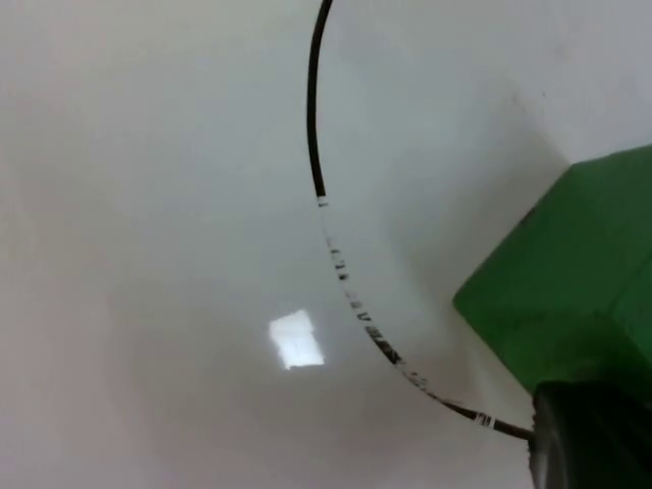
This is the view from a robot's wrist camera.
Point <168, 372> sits 0.13 meters from the camera.
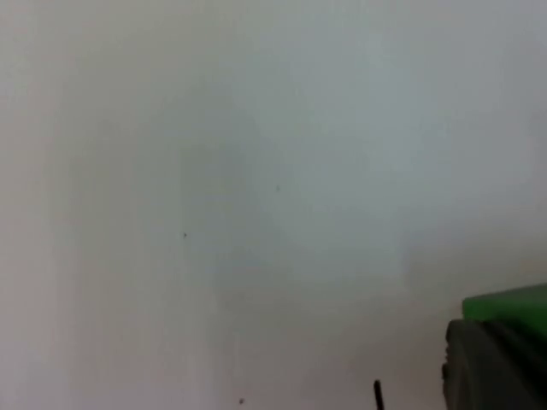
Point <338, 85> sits 0.15 meters from the camera.
